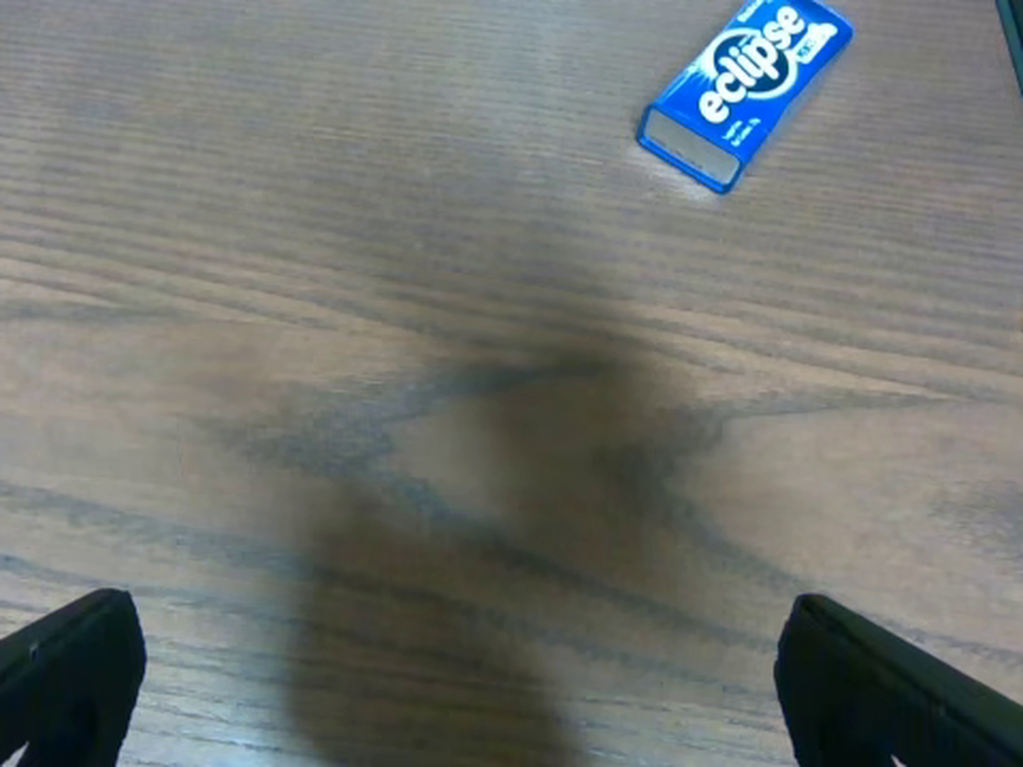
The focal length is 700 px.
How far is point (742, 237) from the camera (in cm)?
23.5
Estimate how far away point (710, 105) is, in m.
0.228
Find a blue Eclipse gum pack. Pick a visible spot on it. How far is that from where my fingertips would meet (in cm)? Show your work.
Where the fingertips would meet: at (449, 630), depth: about 9.5 cm
Blue Eclipse gum pack: at (708, 124), depth: about 22.6 cm
Forward = object depth - fingertip depth = 22.6 - 9.5 = 13.1 cm
Right of the fingertips: about 8.4 cm
Down from the fingertips: about -12.0 cm
Total distance = sqrt(forward^2 + right^2 + down^2) = sqrt(13.1^2 + 8.4^2 + (-12.0)^2) = 19.7 cm
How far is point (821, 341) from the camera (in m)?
0.220
